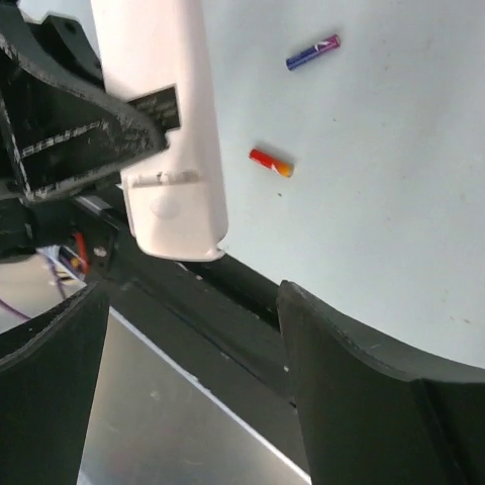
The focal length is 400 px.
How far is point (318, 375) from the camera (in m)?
0.101
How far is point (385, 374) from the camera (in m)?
0.066
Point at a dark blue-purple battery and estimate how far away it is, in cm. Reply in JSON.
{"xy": [328, 44], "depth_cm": 30.5}
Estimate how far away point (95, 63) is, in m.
0.225
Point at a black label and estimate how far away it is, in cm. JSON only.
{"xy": [158, 105], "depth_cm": 16.7}
